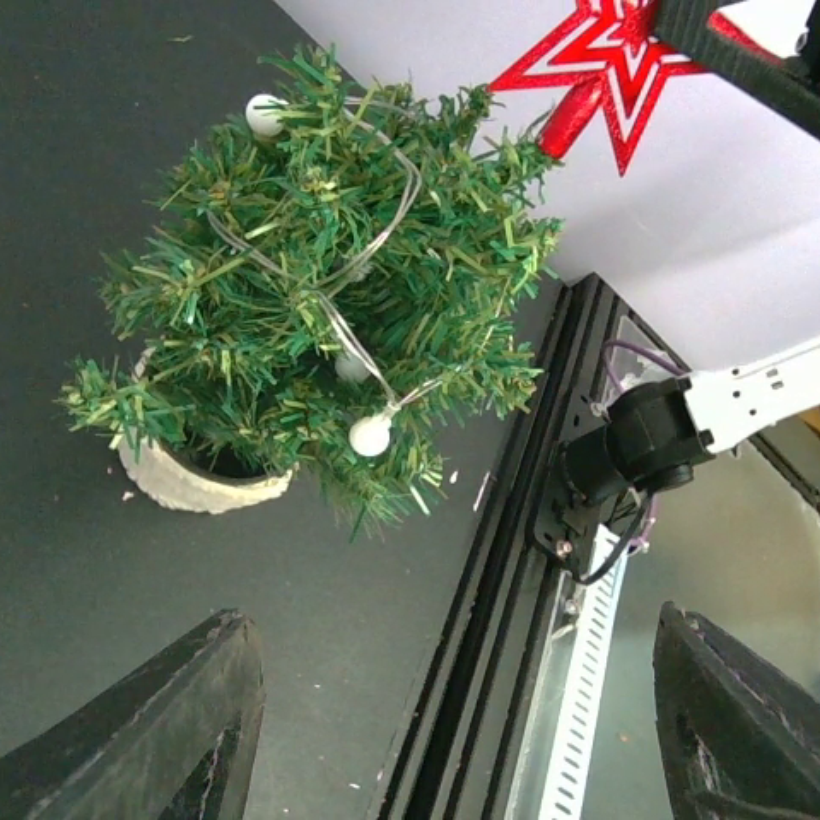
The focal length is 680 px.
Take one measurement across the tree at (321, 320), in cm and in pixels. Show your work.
Physical span ≈ 16.4 cm
Opposite edges: (271, 470), (401, 84)
Span in pixels = √((401 − 271)² + (470 − 84)²) = 407 px
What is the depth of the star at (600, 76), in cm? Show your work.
Physical span ≈ 4.2 cm
Opposite edges: (554, 29), (646, 123)
Span in pixels = √((646 − 554)² + (123 − 29)²) = 132 px
Depth = focal length × physical span / span in pixels = 680 × 4.2 / 132 = 21.6 cm
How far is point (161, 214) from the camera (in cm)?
48.3
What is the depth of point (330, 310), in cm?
22.5
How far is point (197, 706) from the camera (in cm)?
7.3
